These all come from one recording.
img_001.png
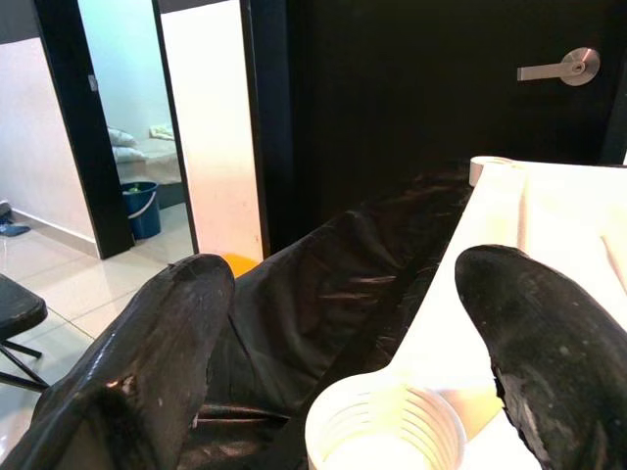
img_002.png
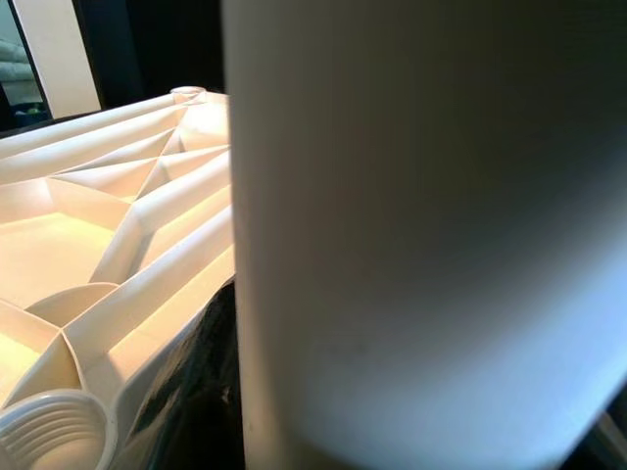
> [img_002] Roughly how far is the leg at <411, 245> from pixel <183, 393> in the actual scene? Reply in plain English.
Roughly 1.6 inches in a straight line.
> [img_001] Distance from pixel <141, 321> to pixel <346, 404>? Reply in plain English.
Roughly 3.6 inches.
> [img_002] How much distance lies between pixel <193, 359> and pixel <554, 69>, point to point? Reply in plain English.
It comes to 2.5 inches.
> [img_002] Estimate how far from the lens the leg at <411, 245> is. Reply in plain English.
2.0 inches.
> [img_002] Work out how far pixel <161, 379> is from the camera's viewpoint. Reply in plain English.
Pixel <161, 379> sits about 2.7 inches away.
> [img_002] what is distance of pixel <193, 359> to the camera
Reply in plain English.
2.5 inches, roughly.
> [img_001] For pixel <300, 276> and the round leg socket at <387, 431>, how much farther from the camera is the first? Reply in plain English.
Pixel <300, 276> sits 5.9 inches further back.
